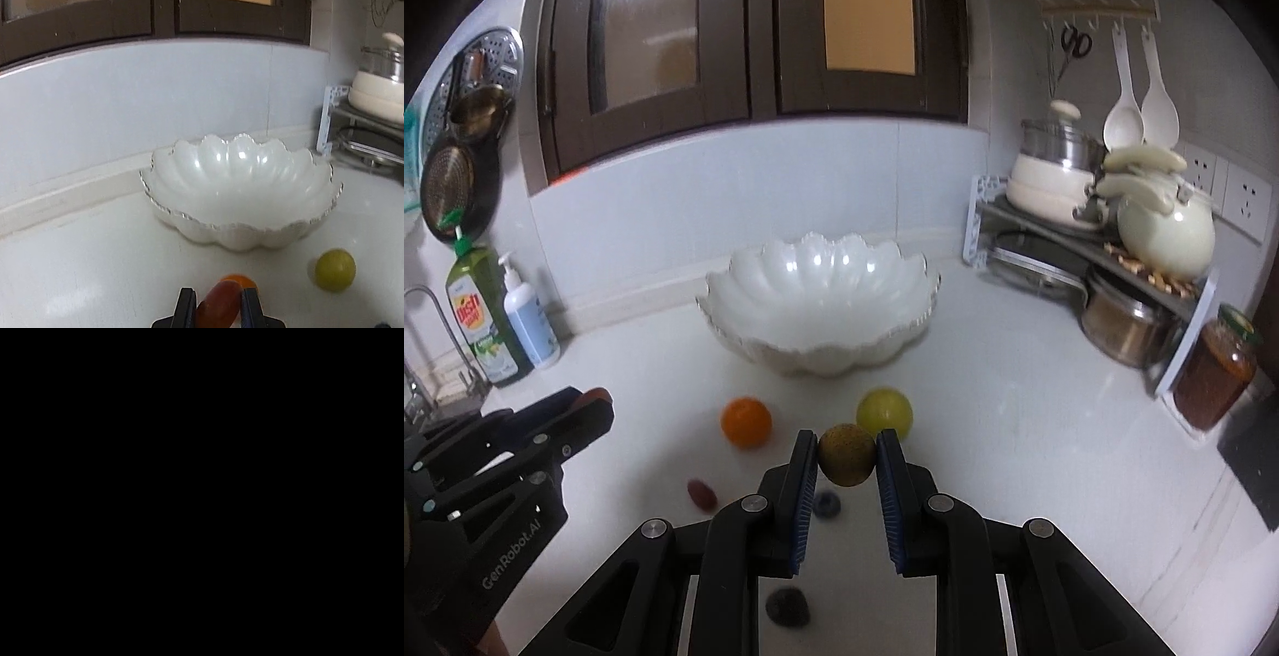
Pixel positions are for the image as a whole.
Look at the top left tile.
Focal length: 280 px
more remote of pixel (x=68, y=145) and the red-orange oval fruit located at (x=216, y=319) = pixel (x=68, y=145)
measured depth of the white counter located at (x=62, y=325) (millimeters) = 234
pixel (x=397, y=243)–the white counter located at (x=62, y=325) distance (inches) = 18.3
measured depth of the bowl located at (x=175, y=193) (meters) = 0.436
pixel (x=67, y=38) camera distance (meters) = 0.406
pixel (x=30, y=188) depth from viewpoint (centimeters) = 39.9
